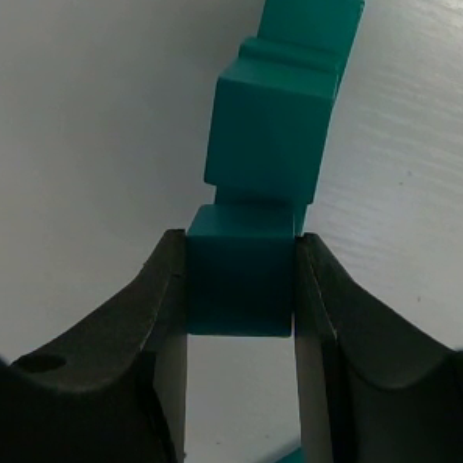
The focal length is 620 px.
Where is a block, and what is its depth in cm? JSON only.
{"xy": [239, 245], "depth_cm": 13.2}
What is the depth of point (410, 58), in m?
0.20
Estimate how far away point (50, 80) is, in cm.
21.7
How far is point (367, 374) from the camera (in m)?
0.06
